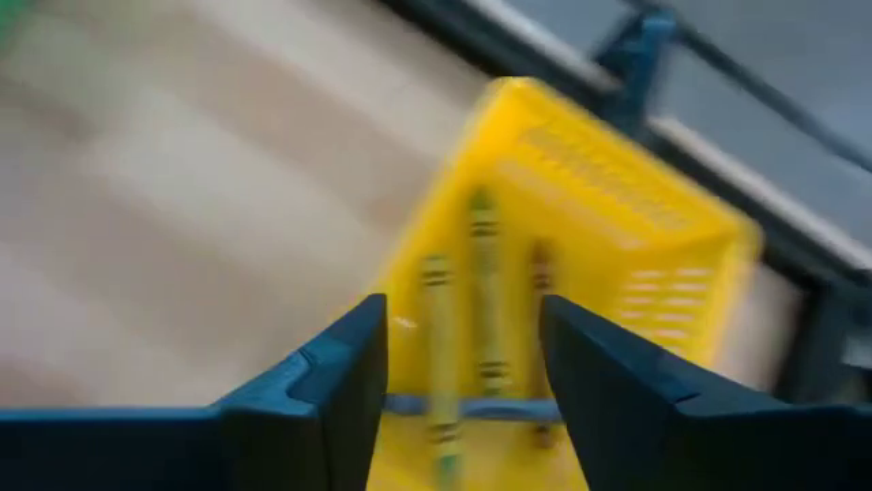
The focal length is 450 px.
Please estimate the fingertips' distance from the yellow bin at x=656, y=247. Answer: 127 millimetres.
